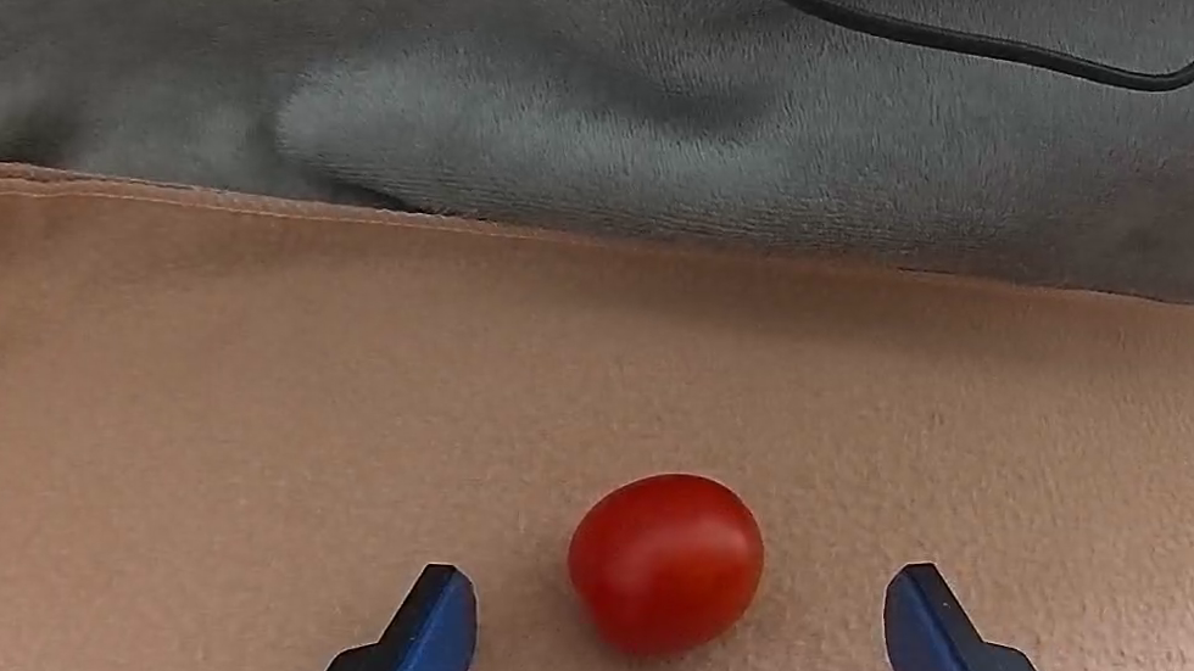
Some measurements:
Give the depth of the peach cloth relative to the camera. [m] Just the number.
0.129

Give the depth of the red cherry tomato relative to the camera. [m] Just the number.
0.117

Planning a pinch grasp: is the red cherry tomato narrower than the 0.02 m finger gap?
no

